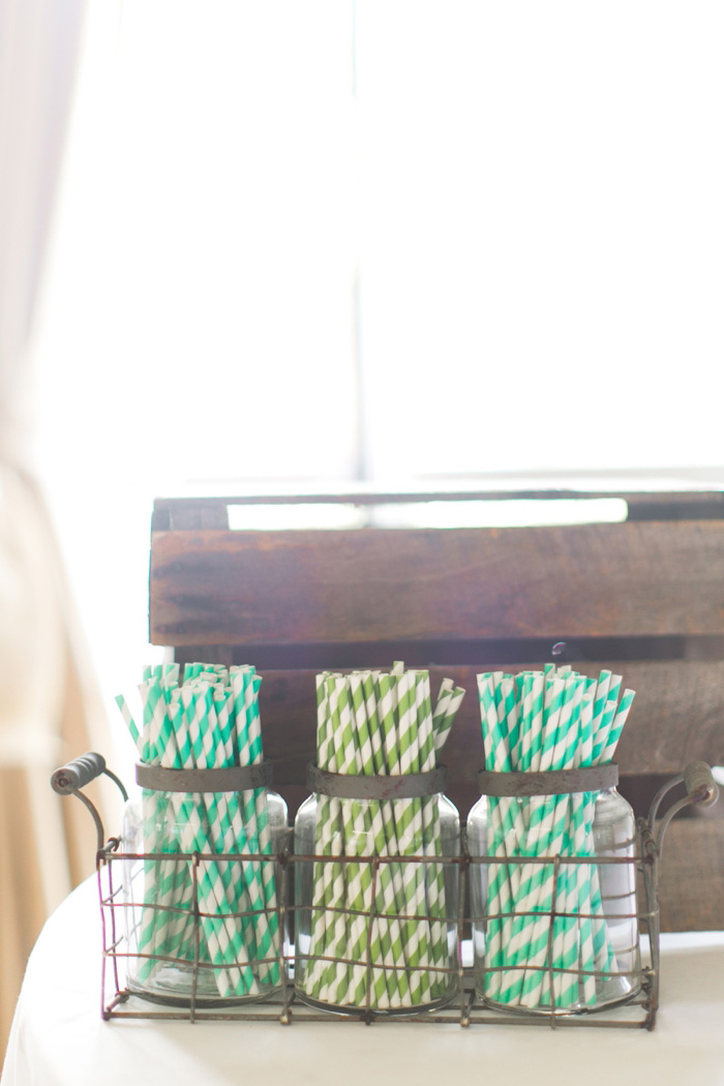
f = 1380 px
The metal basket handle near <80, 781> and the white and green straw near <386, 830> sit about 18.4 centimeters from each other.
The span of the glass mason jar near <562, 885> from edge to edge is 9.3 centimeters.
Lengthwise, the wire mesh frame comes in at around 32.0 centimeters.
